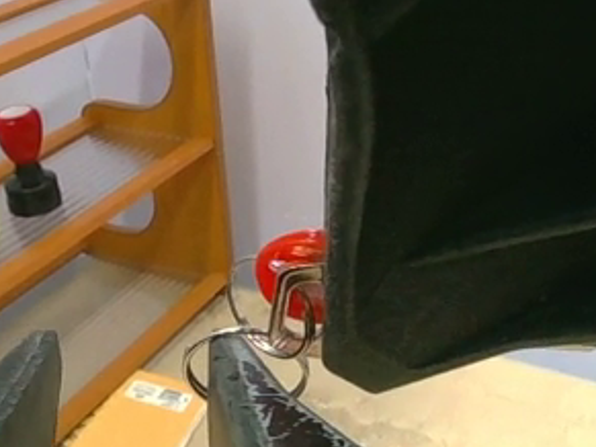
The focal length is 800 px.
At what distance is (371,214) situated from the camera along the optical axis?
0.09m

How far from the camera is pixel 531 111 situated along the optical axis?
0.264 ft

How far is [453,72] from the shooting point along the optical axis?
7.4cm

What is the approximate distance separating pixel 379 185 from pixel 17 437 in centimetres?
5.2

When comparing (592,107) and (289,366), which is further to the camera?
(289,366)

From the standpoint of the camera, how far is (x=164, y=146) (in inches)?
26.65

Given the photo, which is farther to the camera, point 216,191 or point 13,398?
point 216,191

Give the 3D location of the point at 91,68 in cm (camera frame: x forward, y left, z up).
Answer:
(74.6, 19.9, 14.9)

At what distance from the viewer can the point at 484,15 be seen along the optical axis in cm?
6.9

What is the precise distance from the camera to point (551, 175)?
3.45 inches

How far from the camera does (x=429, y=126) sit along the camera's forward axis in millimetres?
80

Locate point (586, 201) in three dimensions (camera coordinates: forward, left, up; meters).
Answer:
(0.086, -0.029, 0.002)

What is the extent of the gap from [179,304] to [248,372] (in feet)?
1.94

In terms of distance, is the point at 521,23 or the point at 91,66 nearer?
the point at 521,23

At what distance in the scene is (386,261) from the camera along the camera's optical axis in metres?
0.10

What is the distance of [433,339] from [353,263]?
0.078 ft

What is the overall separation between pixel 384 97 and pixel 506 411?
564mm

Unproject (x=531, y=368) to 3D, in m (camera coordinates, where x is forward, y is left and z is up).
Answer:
(0.644, -0.176, -0.111)

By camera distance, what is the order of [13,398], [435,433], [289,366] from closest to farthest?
[13,398], [435,433], [289,366]

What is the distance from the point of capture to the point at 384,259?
100 millimetres

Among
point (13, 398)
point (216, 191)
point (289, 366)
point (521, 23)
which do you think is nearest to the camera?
point (521, 23)

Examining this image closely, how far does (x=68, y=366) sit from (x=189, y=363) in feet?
0.34
